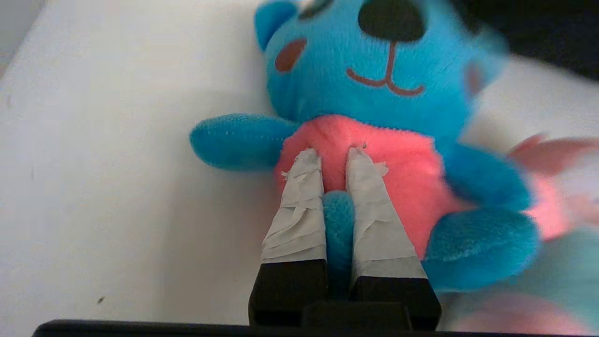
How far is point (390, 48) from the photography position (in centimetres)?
15.7

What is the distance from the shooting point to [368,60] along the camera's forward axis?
15.8cm

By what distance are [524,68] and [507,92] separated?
59 millimetres

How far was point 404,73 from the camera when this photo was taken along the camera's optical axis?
0.158 metres

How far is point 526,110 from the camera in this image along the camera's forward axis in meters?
0.341

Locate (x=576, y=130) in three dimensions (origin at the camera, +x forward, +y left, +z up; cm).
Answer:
(34.9, -32.1, 4.8)

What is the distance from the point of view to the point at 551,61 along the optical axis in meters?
0.368

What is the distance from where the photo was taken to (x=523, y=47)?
34.9 cm

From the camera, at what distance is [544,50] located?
352 millimetres

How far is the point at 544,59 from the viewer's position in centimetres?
36.6

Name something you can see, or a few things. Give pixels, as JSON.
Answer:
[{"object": "toy", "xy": [375, 84]}]

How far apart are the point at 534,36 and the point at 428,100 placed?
287 mm

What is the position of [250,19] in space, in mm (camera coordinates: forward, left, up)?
(253, 42, 128)
